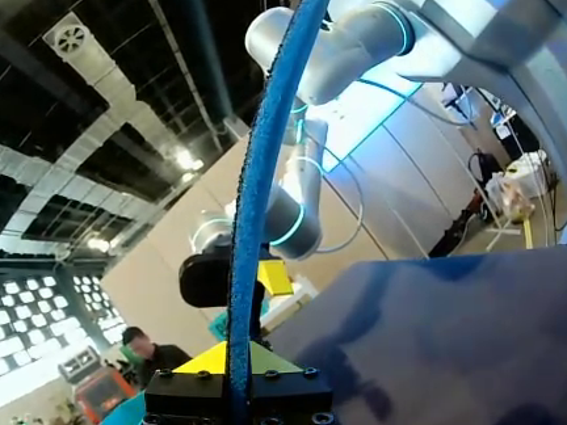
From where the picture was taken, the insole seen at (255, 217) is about 7 cm away.
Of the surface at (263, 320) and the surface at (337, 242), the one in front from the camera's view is the surface at (263, 320).
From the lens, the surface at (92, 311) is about 551 cm away.
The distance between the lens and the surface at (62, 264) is 574 cm.
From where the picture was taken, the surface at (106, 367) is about 264 cm away.
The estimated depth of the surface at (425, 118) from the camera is 239 cm.
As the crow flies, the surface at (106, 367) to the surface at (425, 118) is 472 cm.
